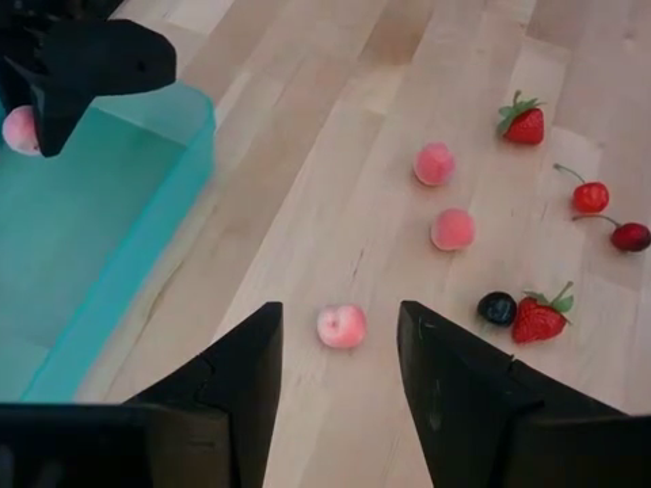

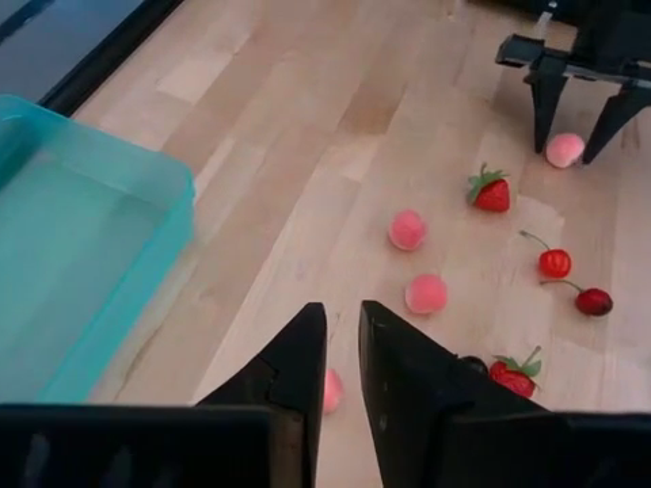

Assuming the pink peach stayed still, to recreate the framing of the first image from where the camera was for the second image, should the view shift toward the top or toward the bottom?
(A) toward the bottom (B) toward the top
(B)
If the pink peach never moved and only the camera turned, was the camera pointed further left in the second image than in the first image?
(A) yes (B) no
(A)
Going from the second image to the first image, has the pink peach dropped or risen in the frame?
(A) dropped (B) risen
(A)
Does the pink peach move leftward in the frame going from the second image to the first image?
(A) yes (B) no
(A)
